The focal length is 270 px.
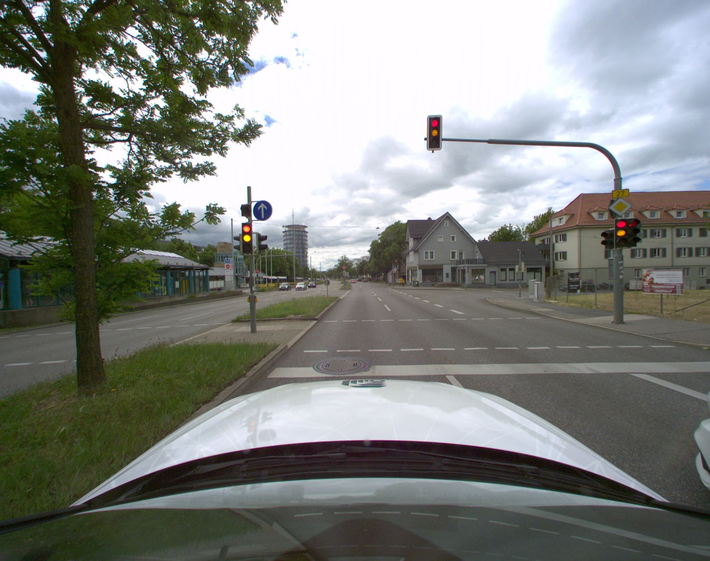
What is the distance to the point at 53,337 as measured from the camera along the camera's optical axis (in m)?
8.89

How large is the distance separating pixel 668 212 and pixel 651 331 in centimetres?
5292

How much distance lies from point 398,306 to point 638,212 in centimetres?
4974

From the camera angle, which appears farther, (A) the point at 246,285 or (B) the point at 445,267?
(A) the point at 246,285

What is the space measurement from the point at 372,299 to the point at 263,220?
43.7 feet

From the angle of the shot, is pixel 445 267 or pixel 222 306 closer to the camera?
pixel 222 306

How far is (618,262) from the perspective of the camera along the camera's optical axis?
36875 millimetres

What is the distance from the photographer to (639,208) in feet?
130

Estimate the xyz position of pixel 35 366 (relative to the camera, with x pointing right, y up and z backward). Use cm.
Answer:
(-655, -173, -536)

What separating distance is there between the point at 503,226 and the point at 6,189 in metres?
57.5

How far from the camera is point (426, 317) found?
10.5m

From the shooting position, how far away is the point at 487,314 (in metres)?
11.3

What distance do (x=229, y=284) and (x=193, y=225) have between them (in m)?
33.7

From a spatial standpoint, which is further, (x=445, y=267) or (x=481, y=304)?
(x=445, y=267)

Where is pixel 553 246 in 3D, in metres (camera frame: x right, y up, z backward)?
(28.42, 4.72, -39.05)

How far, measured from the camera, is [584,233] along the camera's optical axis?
39356 millimetres

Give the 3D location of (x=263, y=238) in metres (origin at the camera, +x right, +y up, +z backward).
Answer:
(-2.81, 1.18, -7.76)

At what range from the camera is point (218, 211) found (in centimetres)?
389

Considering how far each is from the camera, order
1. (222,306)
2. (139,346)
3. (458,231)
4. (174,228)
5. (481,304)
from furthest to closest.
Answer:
1. (458,231)
2. (222,306)
3. (481,304)
4. (139,346)
5. (174,228)

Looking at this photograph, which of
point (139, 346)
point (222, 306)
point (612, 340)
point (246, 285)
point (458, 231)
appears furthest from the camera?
point (246, 285)

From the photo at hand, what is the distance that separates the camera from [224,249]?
218ft

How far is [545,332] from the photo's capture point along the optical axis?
731 centimetres

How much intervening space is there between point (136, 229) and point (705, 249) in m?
65.6
